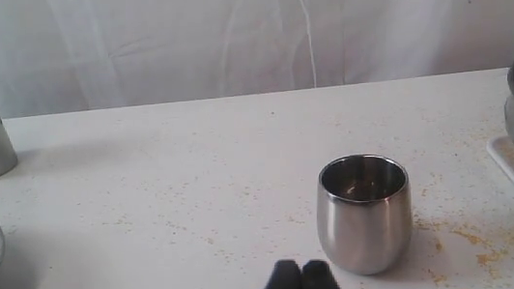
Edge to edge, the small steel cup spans 7 centimetres.
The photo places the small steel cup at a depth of 33 centimetres.
